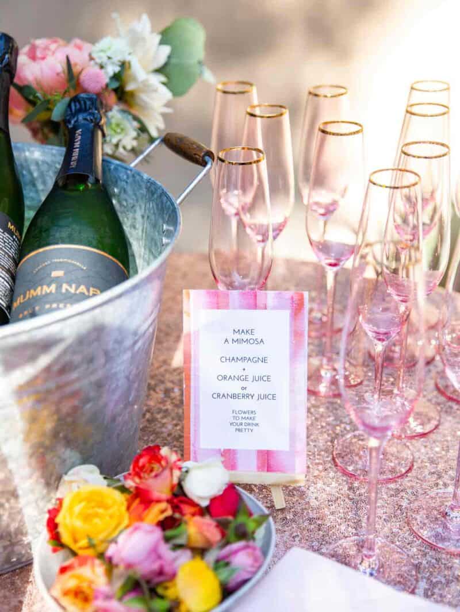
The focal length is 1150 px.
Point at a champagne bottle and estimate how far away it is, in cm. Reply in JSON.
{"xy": [72, 226], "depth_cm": 98.3}
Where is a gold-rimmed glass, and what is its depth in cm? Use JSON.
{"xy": [433, 251], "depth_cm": 92.6}
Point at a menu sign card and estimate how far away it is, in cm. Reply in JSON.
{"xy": [246, 382], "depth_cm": 85.9}
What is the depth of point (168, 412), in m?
0.978
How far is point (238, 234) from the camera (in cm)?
89.6
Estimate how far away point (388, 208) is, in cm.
80.8
